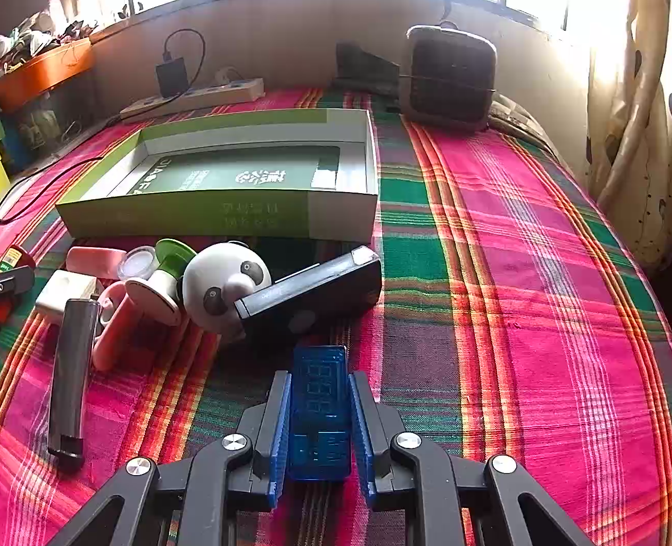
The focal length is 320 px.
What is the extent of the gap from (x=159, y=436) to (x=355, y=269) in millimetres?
112

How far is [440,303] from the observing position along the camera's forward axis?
0.158m

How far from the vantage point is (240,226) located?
0.184m

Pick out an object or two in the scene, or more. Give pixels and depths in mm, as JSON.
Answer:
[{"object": "open green box", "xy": [226, 203], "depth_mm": 172}]

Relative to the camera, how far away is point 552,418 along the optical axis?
4.39 inches

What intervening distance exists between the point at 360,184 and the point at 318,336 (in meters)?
0.134

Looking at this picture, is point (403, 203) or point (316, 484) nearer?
point (316, 484)

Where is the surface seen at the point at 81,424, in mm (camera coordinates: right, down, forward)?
(-110, 63, 92)

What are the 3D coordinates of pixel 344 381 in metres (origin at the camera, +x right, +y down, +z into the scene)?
(0.004, 0.040, 0.111)

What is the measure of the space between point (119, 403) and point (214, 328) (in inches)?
2.37

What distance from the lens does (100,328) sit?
128 mm

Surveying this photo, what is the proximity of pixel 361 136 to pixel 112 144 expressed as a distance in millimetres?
360

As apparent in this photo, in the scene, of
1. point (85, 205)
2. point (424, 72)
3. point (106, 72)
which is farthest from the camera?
point (106, 72)

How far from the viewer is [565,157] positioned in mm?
500

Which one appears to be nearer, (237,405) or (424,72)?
(237,405)

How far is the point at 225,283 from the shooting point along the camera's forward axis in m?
0.134

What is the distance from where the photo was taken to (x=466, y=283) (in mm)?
167

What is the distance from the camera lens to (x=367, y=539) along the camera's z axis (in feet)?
0.268
